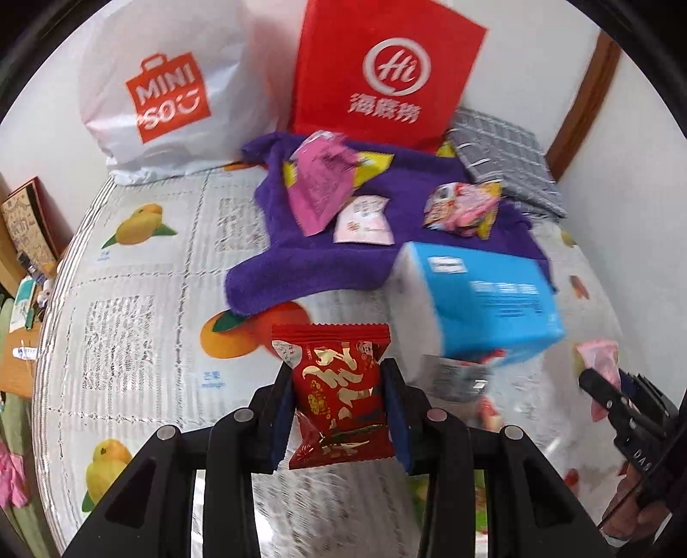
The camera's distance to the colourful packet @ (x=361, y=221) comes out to 240 mm.
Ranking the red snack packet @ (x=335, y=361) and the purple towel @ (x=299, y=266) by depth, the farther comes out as the purple towel.
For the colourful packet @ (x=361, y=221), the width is 47 mm.
